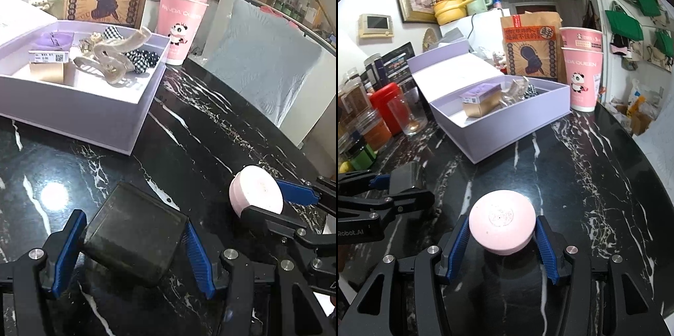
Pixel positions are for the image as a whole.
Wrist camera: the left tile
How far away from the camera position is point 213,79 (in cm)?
35.7

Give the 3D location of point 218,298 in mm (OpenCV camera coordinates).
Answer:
(23, 52, 68)

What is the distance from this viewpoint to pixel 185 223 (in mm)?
103

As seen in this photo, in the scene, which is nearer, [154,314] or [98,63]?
[154,314]

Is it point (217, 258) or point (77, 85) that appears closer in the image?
point (217, 258)

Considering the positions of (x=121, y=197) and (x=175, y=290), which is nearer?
(x=121, y=197)

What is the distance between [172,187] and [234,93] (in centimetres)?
25.3

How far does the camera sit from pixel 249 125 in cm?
28.9

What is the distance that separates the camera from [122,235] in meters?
0.086

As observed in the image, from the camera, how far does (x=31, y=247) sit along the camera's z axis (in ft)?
0.377

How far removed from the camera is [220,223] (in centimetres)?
17.5

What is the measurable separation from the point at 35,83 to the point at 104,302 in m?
0.185

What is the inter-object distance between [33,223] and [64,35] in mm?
250

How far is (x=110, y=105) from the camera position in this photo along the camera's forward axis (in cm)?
15.1

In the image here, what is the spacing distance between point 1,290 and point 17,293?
20 millimetres

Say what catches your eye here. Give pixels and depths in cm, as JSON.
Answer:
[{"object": "dark box", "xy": [135, 237], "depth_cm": 8.8}, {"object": "open lilac box", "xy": [66, 102], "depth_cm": 15.3}]

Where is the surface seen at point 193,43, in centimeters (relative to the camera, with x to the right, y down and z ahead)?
(31.3, -126.0, 180.6)

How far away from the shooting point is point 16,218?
122 mm
